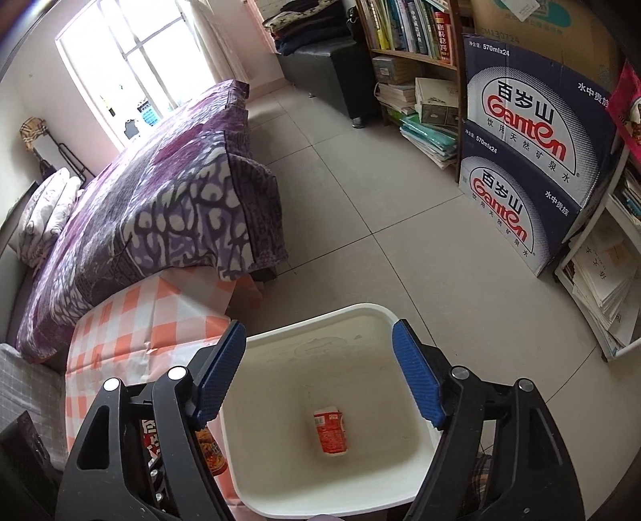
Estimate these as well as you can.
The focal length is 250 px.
the surface at 176,183 range from camera (centimeters)	39.5
the surface at 379,189-the surface at 274,316 closer to camera	surface at 274,316
the surface at 519,305 camera depth (centimeters)	41.9
depth of the surface at 503,189 (centimeters)	44.5
